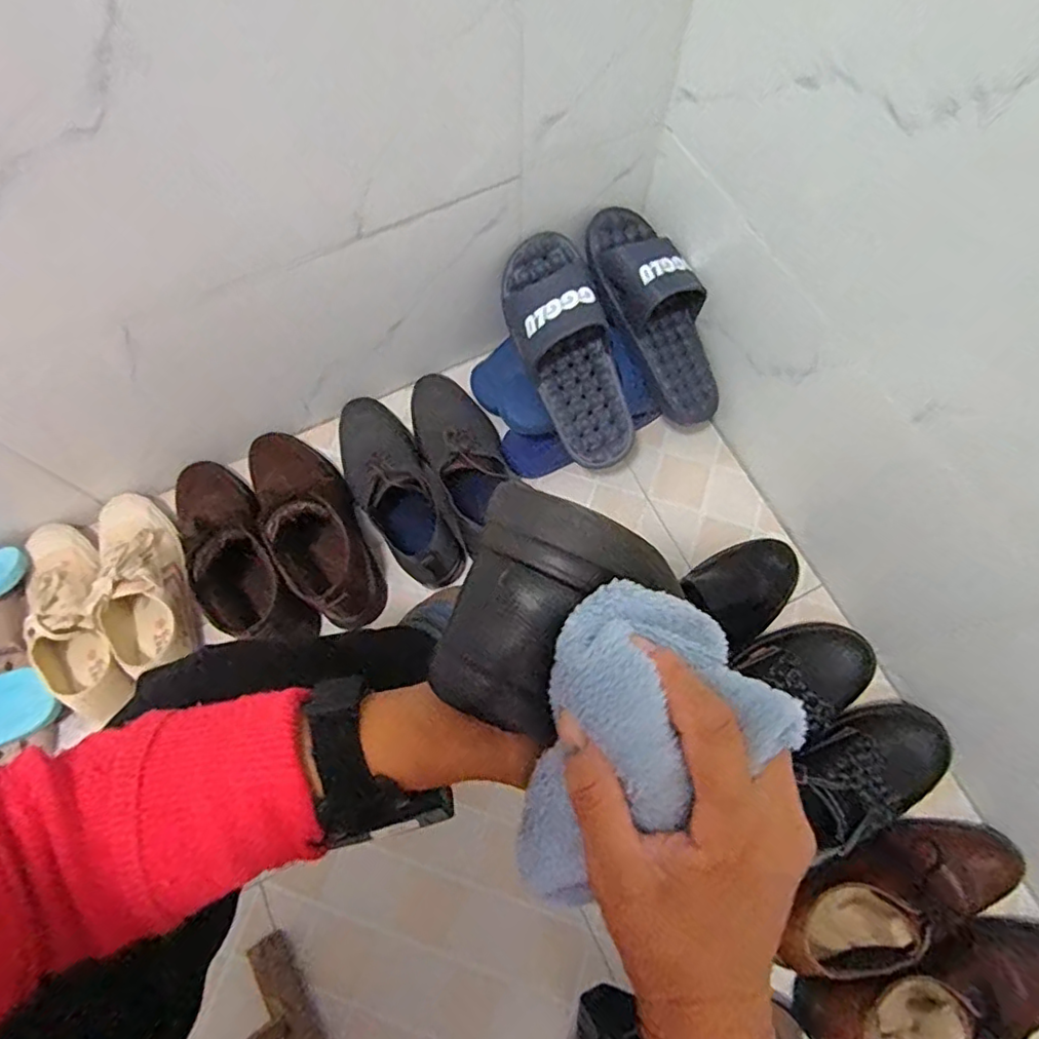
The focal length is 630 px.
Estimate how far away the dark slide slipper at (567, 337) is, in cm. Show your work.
Edge pixels: (531, 235), (609, 469)
Actual size parallel to the image plane ≈ 28.8 cm
Apparent size = √((609 − 531)² + (469 − 235)²) = 247 px
Distance from the camera = focal length × actual size / apparent size = 630 × 28.8 / 247 = 73.5 cm
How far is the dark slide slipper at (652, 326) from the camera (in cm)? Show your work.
Edge pixels: (606, 208), (713, 417)
Actual size parallel to the image plane ≈ 28.6 cm
Apparent size = √((713 − 606)² + (417 − 208)²) = 235 px
Distance from the camera = focal length × actual size / apparent size = 630 × 28.6 / 235 = 76.7 cm
